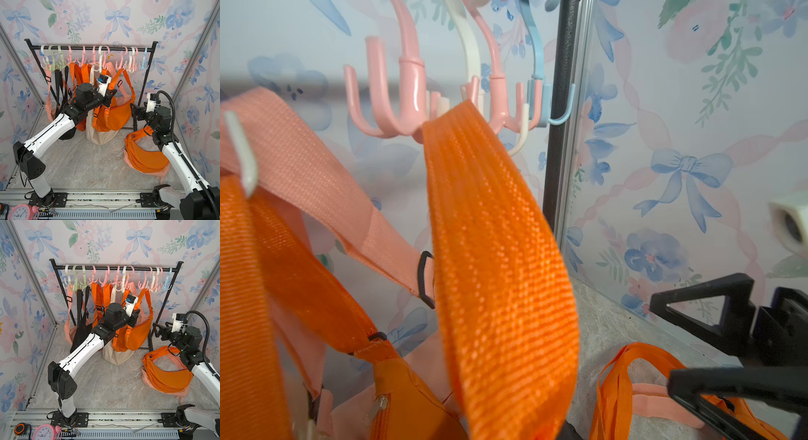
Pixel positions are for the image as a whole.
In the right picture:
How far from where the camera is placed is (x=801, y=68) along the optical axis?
0.342 meters

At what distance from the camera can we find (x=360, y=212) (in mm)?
161

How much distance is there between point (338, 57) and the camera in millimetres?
312

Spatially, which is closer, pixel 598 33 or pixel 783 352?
pixel 783 352

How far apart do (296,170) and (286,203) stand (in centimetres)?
1.7

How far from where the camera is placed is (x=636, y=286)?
2.190 feet

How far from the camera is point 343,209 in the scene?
0.484ft

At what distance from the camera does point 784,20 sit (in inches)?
13.43

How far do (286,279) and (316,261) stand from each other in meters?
0.016

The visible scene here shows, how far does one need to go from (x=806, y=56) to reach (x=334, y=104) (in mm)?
648

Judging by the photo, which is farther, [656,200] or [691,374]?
[656,200]

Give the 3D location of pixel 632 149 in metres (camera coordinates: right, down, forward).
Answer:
(0.276, -0.153, 0.562)

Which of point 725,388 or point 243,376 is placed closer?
point 243,376

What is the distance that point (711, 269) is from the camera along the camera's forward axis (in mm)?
516

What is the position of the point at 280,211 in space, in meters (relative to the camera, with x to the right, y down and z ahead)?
(-0.113, -0.004, 0.130)

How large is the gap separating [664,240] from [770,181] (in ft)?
0.716

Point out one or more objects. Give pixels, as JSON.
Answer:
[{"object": "pink hook", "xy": [408, 109]}]

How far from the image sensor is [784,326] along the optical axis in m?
0.166
